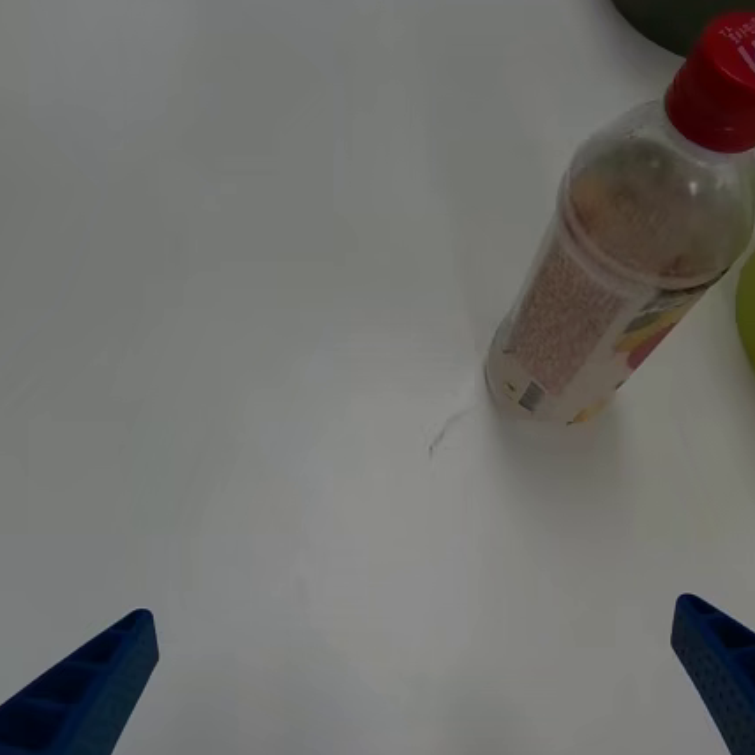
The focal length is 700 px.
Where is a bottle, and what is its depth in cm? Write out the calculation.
Location: (642, 219)
Endpoints: (576, 155), (714, 281)
Span in pixels = sqrt((714 - 576)**2 + (281 - 155)**2) = 187 px
Actual span ~ 6.3 cm
Depth = focal length * actual span / span in pixels = 700 * 6.3 / 187 = 23.6 cm
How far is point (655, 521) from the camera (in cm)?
35.2
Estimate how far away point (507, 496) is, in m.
0.345
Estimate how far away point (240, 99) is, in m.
0.408
